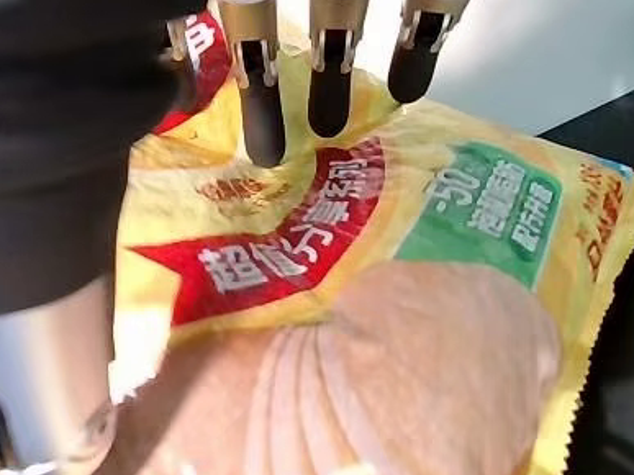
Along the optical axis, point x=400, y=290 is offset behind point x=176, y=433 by 0.025 m.
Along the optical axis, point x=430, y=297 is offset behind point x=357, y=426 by 0.024 m.
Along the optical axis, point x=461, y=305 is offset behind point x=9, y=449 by 0.053 m.
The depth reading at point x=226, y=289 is 0.126 m.
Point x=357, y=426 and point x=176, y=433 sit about 0.036 m from each other.
